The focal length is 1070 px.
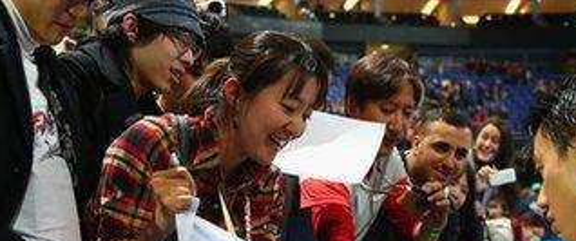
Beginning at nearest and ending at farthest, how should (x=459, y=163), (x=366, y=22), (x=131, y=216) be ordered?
1. (x=131, y=216)
2. (x=459, y=163)
3. (x=366, y=22)

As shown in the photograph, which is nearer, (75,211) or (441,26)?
(75,211)

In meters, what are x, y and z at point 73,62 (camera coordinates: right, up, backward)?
(-0.57, 0.15, -2.83)

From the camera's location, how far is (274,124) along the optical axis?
8.43 feet

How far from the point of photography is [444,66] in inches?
1288

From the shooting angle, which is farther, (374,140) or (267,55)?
(374,140)

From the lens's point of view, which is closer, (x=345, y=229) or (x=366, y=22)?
(x=345, y=229)

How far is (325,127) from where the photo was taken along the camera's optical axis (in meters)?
3.23

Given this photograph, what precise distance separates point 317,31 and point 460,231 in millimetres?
27102

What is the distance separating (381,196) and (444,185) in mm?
304

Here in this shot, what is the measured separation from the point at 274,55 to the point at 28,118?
67 centimetres

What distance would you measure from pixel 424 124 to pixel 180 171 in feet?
7.67

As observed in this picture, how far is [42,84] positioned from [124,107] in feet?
1.33

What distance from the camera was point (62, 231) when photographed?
7.33 ft

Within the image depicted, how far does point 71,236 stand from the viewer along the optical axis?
2.26m

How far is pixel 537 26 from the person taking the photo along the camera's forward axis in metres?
35.3

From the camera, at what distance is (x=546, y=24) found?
117ft

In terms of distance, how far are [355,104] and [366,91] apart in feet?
0.23

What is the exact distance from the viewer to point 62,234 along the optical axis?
223 centimetres

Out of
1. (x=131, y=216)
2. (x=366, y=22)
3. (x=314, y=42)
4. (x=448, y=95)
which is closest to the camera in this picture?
(x=131, y=216)

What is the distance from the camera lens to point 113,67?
2891mm

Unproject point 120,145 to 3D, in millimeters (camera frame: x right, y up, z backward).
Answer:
(-368, -56, -2329)

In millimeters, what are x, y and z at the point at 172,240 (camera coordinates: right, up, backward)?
(-258, -268, -2379)
